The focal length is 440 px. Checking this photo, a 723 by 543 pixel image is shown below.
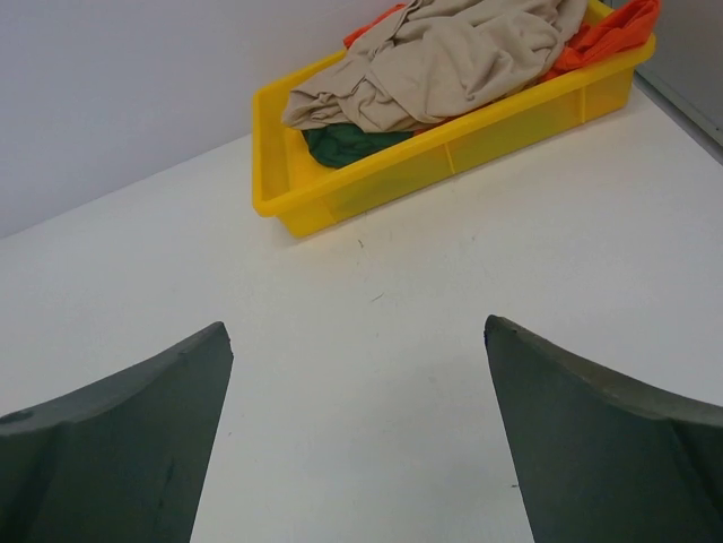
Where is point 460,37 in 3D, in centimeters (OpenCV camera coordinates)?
(8.4, -20.7, 37.8)

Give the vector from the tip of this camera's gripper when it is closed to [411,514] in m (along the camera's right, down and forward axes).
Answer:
(0.031, 0.124, 0.113)

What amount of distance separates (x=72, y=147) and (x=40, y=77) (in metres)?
0.10

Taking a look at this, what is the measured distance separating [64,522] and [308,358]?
0.29m

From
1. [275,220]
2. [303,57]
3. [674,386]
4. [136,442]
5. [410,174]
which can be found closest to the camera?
[136,442]

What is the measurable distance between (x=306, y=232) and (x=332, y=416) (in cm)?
19.9

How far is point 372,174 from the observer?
0.41 meters

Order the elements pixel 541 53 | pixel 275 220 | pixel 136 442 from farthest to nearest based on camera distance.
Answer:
pixel 275 220
pixel 541 53
pixel 136 442

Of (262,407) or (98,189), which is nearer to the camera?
(262,407)

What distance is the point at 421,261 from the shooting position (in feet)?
1.25

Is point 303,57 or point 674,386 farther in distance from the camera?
point 303,57

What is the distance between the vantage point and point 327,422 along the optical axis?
1.045ft

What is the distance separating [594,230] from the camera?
1.118 ft

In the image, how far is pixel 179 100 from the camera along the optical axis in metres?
0.60

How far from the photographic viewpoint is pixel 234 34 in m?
0.54

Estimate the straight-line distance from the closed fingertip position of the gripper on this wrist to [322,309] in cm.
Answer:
23.8

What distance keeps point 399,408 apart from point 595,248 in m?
0.19

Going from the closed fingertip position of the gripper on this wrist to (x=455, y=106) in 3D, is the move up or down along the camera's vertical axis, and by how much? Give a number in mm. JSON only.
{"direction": "up", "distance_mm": 164}

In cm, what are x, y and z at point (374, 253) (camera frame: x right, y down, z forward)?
(1.1, -2.2, 40.6)

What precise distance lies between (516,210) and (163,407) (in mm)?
343

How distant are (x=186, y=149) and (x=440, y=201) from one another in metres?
0.43

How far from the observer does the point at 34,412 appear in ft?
0.26

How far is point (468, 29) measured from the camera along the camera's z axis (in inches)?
14.89

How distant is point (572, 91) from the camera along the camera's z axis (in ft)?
1.24

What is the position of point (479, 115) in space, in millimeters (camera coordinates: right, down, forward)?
(101, -139, 379)

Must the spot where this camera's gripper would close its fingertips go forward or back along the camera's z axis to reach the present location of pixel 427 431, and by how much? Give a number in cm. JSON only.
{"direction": "forward", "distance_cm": 14.0}
